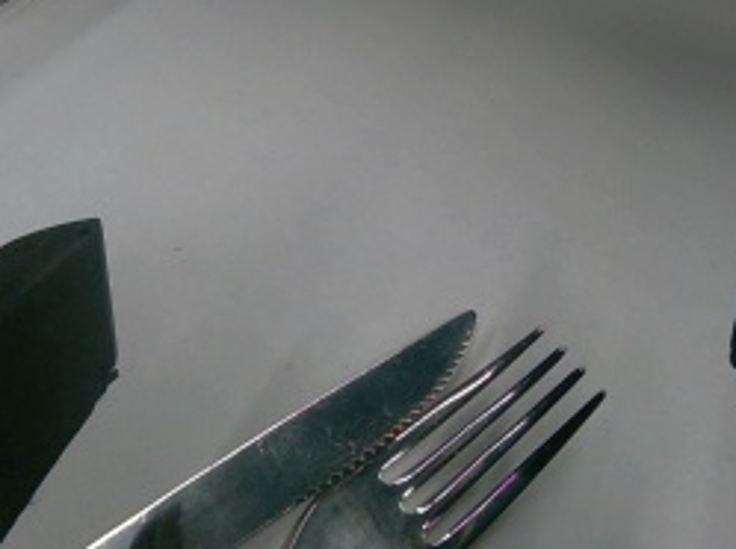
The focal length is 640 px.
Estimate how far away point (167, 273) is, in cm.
14.7
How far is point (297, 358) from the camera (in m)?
0.14
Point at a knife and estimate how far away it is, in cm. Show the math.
Location: (323, 441)
Edge pixels: (277, 427), (318, 492)
Apparent span = √((318 − 277)² + (492 − 427)²) = 77 px
True span ≈ 1.5 cm
Depth = focal length × true span ÷ apparent span = 640 × 1.5 ÷ 77 = 12.5 cm
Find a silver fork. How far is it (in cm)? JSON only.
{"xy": [365, 515], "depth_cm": 11.9}
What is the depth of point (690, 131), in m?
0.20
